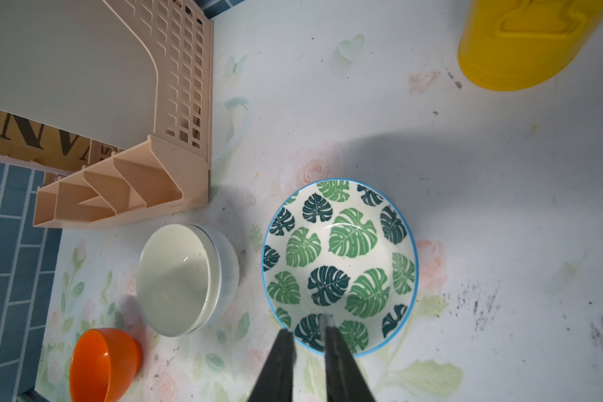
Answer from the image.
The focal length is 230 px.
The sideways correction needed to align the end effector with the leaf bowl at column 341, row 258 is four centimetres to the right.
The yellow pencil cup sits twenty-four centimetres from the gripper's fingertips.
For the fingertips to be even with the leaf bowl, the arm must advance eleven centimetres.
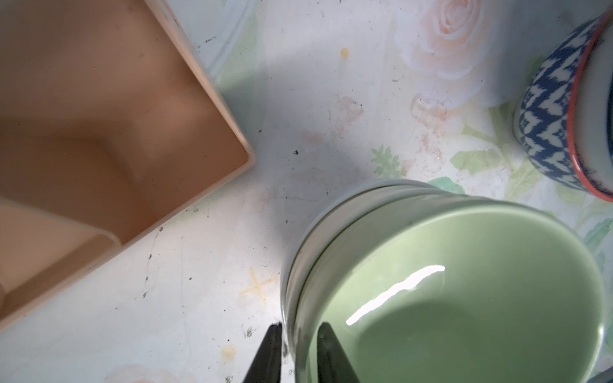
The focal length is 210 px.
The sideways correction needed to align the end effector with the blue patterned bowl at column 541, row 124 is fifteen centimetres to the right.
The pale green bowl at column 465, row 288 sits nine centimetres from the gripper's fingertips.
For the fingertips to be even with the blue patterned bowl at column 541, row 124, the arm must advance eight centimetres.
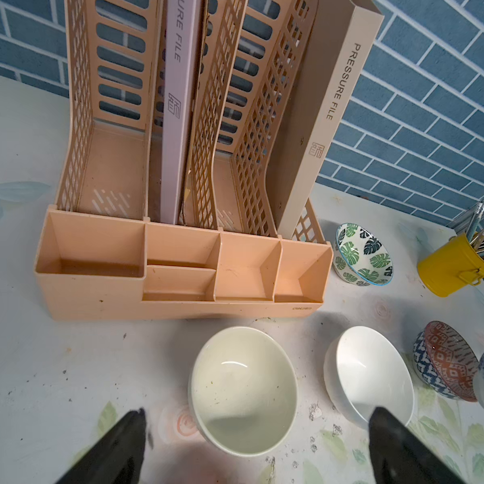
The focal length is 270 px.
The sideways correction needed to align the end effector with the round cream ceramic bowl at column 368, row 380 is fifteen centimetres to the right.
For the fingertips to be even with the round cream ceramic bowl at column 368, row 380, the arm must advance nineteen centimetres.
